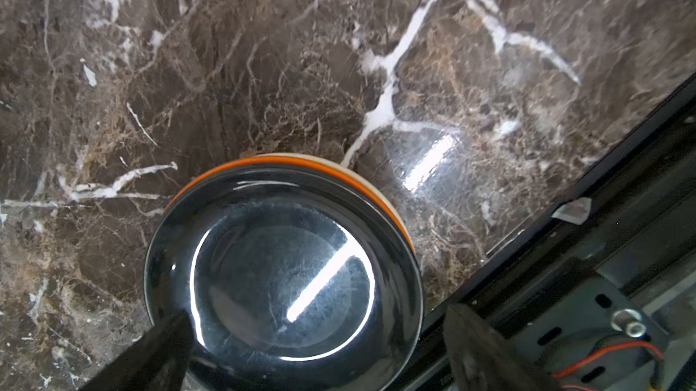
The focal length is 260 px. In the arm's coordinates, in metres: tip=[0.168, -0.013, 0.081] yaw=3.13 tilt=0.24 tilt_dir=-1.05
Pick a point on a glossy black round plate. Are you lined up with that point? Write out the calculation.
Glossy black round plate: at (334, 338)
Going straight down, the gripper lands at: (328, 248)
Offset right in the image ≈ 0.005 m
Offset up in the image ≈ -0.057 m
Image right, in the arm's axes = (cos(yaw), sin(yaw)) = (cos(3.13), sin(3.13)) = (-1.000, 0.012)
Image up, in the arm's axes = (-sin(yaw), cos(yaw)) = (-0.012, -1.000)
Move = offset right × image right + offset up × image up = 0.005 × (-1.000, 0.012) + (-0.057) × (-0.012, -1.000) = (-0.004, 0.057) m
Target = tip + move = (0.168, -0.013) + (-0.004, 0.057) = (0.164, 0.044) m
Length of the move = √((-0.004)² + 0.057²) = 0.057 m
Lined up (within 0.02 m)? 0.057 ≥ 0.02, so no
